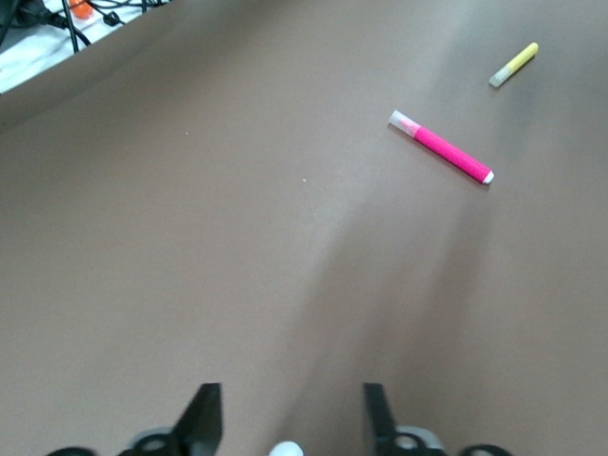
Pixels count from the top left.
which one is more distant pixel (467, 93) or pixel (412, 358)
pixel (467, 93)
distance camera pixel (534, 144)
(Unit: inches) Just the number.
18.8
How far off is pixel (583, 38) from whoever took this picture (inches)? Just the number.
23.5
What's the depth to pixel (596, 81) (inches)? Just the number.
21.5
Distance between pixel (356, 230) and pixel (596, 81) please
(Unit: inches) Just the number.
16.5
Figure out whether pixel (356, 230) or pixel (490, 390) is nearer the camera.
pixel (490, 390)
